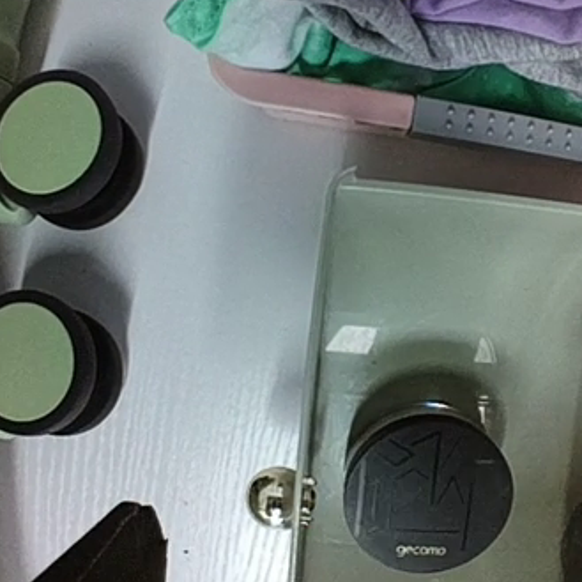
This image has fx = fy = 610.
Q1. After turning this image 90 degrees to the right, is the tray at (x=400, y=283) in the bottom or top half?
A1. bottom

Q2. If the image were mirrored left to right before planning, on which side, right or left, would the tray at (x=400, y=283) appear?
A2. left

